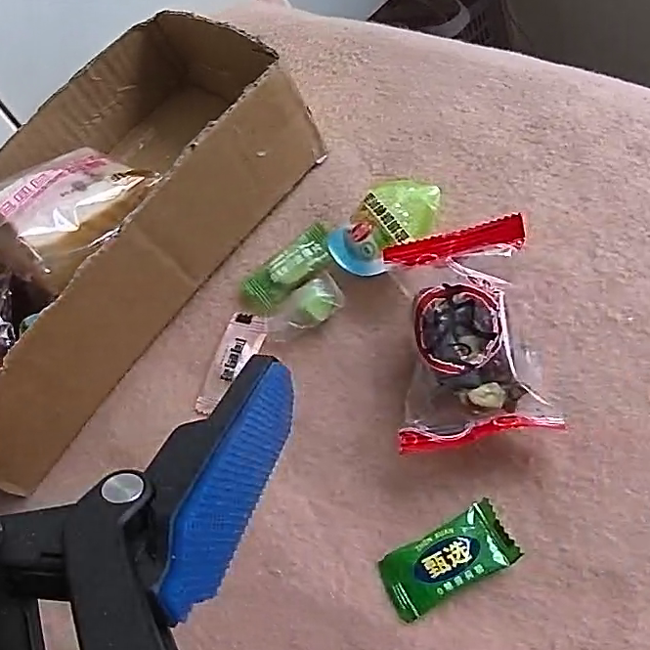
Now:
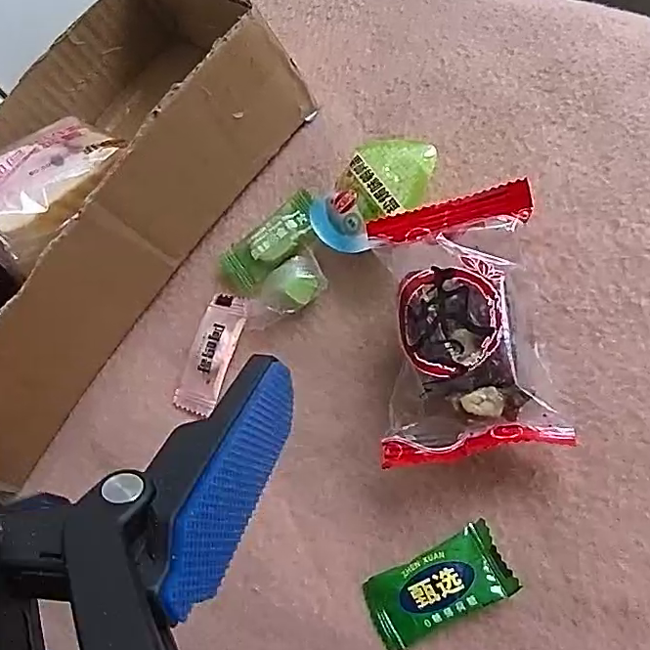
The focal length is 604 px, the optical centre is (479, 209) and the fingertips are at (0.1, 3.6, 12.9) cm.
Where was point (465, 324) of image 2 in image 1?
[472, 330]
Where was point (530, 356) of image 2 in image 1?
[523, 360]
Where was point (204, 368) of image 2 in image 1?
[226, 377]
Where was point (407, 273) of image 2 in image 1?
[420, 289]
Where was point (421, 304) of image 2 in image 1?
[434, 314]
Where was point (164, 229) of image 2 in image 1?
[190, 252]
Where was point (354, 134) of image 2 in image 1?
[362, 176]
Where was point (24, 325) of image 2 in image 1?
[55, 334]
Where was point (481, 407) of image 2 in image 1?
[486, 399]
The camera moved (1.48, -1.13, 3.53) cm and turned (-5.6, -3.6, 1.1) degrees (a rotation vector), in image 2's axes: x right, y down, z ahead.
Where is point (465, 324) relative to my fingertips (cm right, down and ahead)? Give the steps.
In image 1: (472, 330)
Lens distortion: small
Corrected for the turn = (472, 330) rotated by (5.6, 3.6, -1.1) degrees = (512, 269)
Shift in y = 269 - 324 = -55 px
Pixels from centre = 269 - 209 = 60 px
Depth = (focal length * move down - pixels from centre * move ahead) / shift = (604 * (-1.13) - 60 * 3.53) / (-55) = (-682.52 - 211.8) / (-55) = -894.32 / (-55) = 16.3 cm
Right of the camera = (x - centre x) * depth / focal length = (465 - 479) * 16.3 / 604 = -0.4 cm
Down from the camera = (y - centre y) * depth / focal length = (324 - 209) * 16.3 / 604 = 3.1 cm
Offset = (right, down, depth) - fingertips = (-0.4, 3.1, 16.3) - (0.1, 3.6, 12.9) = (-0.5, -0.5, 3.4) cm
Would closing now pinch that exact spot? no
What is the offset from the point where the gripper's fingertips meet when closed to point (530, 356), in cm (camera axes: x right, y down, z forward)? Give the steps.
In image 1: (523, 360)
Lens distortion: small
Corrected for the turn = (523, 360) rotated by (5.6, 3.6, -1.1) degrees = (562, 298)
Shift in y = 298 - 356 = -58 px
Pixels from centre = 298 - 209 = 89 px
Depth = (focal length * move down - pixels from centre * move ahead) / shift = (604 * (-1.13) - 89 * 3.53) / (-58) = (-682.52 - 314.17) / (-58) = -996.69 / (-58) = 17.2 cm
Right of the camera = (x - centre x) * depth / focal length = (530 - 479) * 17.2 / 604 = 1.5 cm
Down from the camera = (y - centre y) * depth / focal length = (356 - 209) * 17.2 / 604 = 4.2 cm
Offset = (right, down, depth) - fingertips = (1.5, 4.2, 17.2) - (0.1, 3.6, 12.9) = (1.4, 0.6, 4.3) cm
Would closing now pinch that exact spot? no
